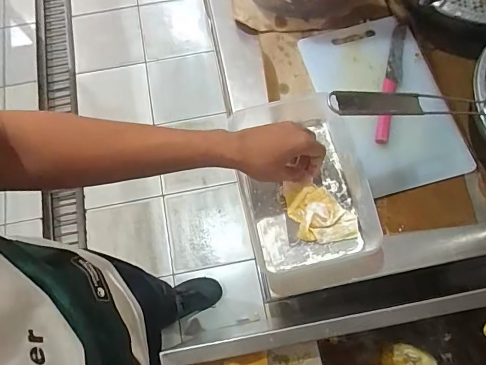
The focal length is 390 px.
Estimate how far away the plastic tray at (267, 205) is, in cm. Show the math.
Endpoints: (283, 100), (328, 288)
Real size ~ 27.8 cm
Apparent size = sqrt((328 - 283)**2 + (288 - 100)**2) = 193 px
Depth = focal length * real size / apparent size = 390 * 27.8 / 193 = 56.2 cm
